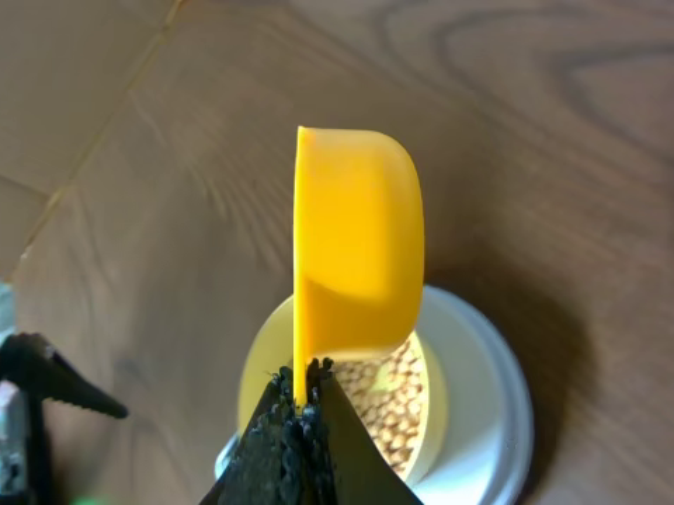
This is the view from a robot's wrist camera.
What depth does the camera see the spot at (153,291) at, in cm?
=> roughly 51.5 cm
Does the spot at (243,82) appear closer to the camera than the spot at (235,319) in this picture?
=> nope
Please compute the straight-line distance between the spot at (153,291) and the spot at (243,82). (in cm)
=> roughly 27.7 cm
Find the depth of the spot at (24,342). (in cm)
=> roughly 23.0 cm
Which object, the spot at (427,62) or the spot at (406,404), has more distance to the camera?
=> the spot at (427,62)
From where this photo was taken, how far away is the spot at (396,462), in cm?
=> roughly 23.3 cm
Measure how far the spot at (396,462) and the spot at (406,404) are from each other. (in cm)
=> roughly 2.8 cm
